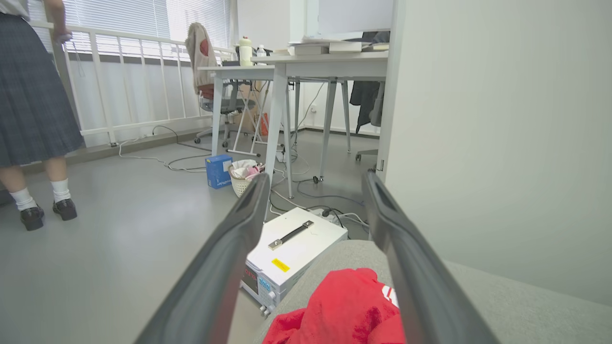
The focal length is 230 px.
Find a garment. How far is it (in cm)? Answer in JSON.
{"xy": [54, 135], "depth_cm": 99.4}
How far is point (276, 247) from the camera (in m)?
0.74
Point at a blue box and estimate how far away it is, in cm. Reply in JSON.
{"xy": [220, 161], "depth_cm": 151.8}
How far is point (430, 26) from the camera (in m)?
0.51
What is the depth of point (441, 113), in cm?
54.8
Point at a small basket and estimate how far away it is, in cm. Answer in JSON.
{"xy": [236, 185], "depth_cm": 137.5}
